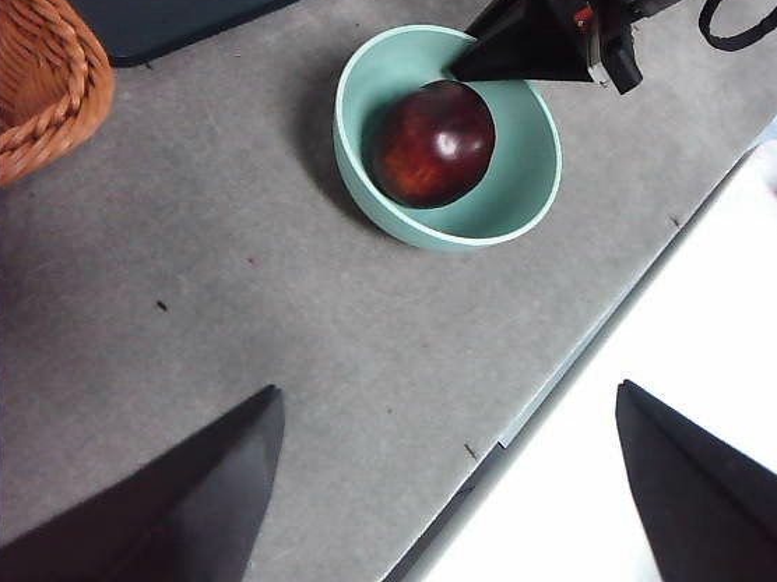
What's the approach distance from the fingertips to the bowl @ 408,57 (inches)?
Answer: 9.6
Up-down offset from the TCP line to the bowl @ 408,57, per the wrist camera (inches)?
Answer: up 1.9
Where's the wicker basket @ 55,85 relative to you, gripper frame, all three ways (inches)?
Answer: left 5.9, up 1.7, forward 5.5
